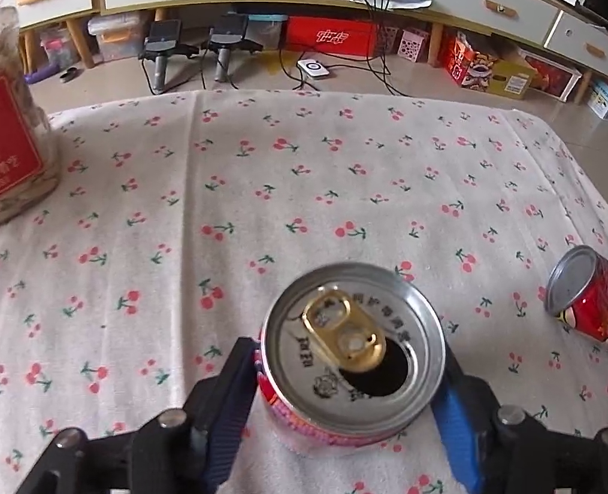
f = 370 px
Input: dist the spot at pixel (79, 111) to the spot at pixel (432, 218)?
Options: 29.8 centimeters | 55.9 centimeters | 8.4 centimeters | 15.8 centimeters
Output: 29.8 centimeters
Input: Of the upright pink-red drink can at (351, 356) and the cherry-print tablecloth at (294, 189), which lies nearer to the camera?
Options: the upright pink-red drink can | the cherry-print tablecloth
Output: the upright pink-red drink can
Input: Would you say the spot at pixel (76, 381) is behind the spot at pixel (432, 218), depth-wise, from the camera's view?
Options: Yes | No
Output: No
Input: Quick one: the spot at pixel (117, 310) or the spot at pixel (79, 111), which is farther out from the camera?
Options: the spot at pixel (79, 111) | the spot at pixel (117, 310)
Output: the spot at pixel (79, 111)
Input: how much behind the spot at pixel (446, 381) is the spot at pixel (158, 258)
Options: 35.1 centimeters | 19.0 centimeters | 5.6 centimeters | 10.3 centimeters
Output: 10.3 centimeters
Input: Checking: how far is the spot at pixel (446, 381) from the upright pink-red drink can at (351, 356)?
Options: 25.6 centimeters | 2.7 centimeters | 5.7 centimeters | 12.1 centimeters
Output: 2.7 centimeters
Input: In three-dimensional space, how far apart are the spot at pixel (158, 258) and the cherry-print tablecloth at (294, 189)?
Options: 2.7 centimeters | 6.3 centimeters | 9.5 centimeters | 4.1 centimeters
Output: 9.5 centimeters
